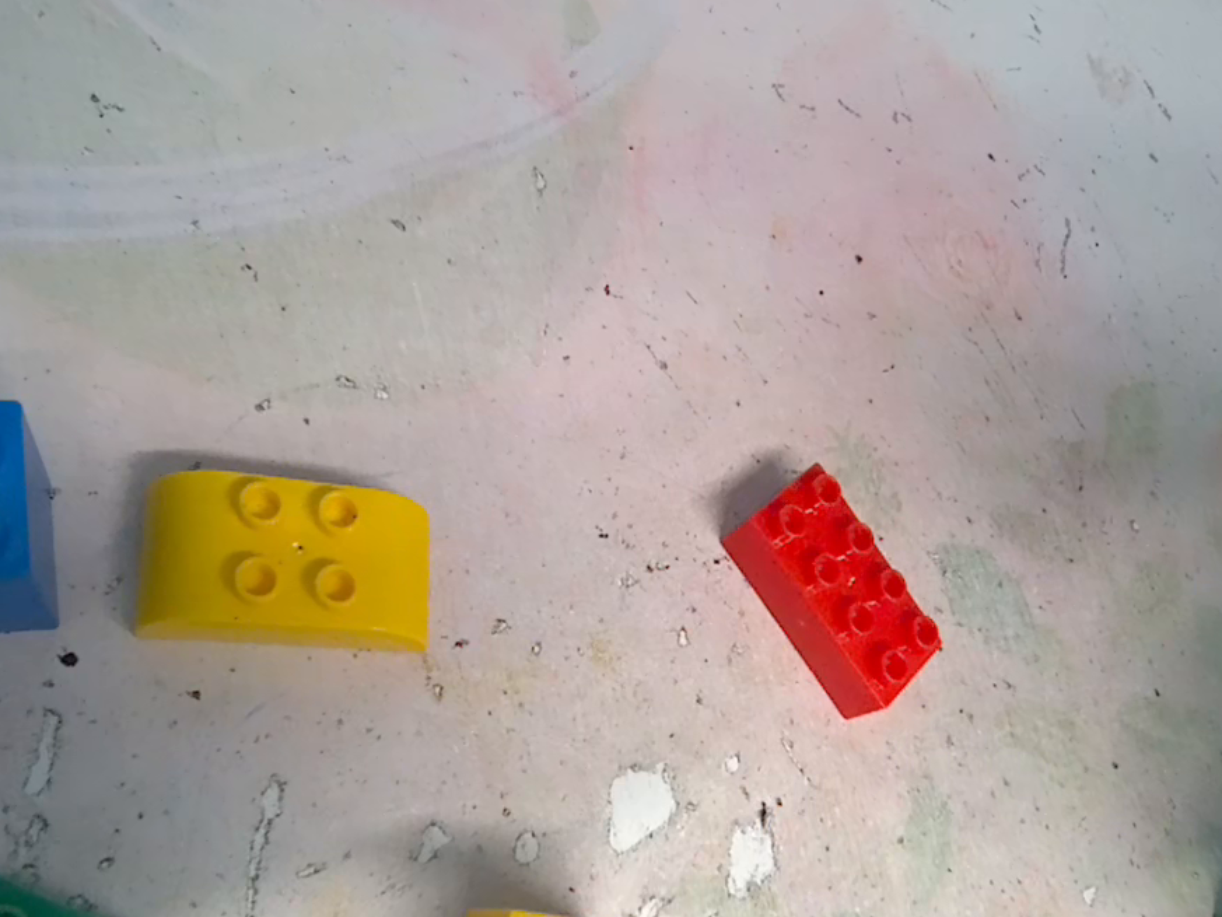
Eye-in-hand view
Is the red square lego brick at pixel column 839, row 599's width bigger than 3 in? True or false?

false

Where along the depth axis is the red square lego brick at pixel column 839, row 599, counting from the camera? [inches] Number only.

10.5

what length is the red square lego brick at pixel column 839, row 599
[inches] Number only.

2.4

